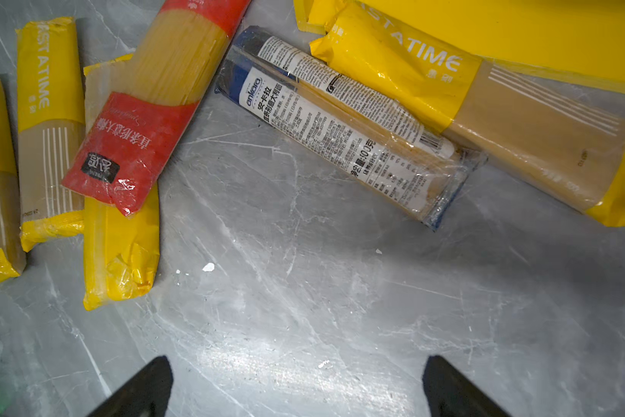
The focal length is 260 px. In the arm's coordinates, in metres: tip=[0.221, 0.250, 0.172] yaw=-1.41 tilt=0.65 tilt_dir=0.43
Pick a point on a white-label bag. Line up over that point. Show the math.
White-label bag: pixel (345, 131)
Spot straight below the gripper: (324, 303)
Offset right in the image ≈ 0.024 m
Offset up in the image ≈ 0.149 m
Image right, in the arm's axes = (cos(yaw), sin(yaw)) = (cos(-1.41), sin(-1.41)) = (0.160, -0.987)
Image up, in the arm's axes = (-sin(yaw), cos(yaw)) = (0.987, 0.160)
Move = offset right × image right + offset up × image up = 0.024 × (0.160, -0.987) + 0.149 × (0.987, 0.160) = (0.151, 0.000) m
New position = tip + move = (0.221, 0.250) + (0.151, 0.000) = (0.372, 0.250) m
Length of the move = √(0.151² + 0.000²) = 0.151 m
Lined up before moving (within 0.02 m)? 0.151 ≥ 0.02, so no
